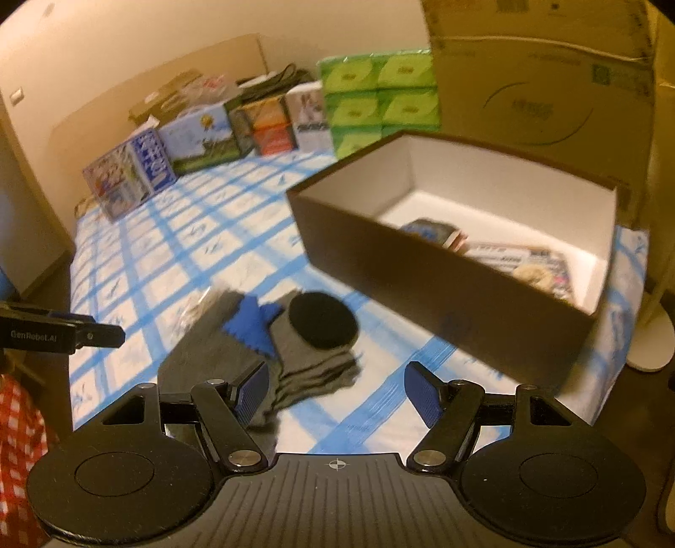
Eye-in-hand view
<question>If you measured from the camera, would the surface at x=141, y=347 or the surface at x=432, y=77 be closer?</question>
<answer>the surface at x=141, y=347</answer>
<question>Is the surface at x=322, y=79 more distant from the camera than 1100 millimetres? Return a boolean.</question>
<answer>false</answer>
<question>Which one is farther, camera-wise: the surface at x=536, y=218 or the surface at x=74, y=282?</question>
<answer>the surface at x=74, y=282</answer>
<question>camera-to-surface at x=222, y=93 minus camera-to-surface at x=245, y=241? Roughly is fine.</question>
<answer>653 millimetres</answer>
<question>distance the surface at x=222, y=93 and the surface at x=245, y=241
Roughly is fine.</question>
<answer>1114 millimetres</answer>
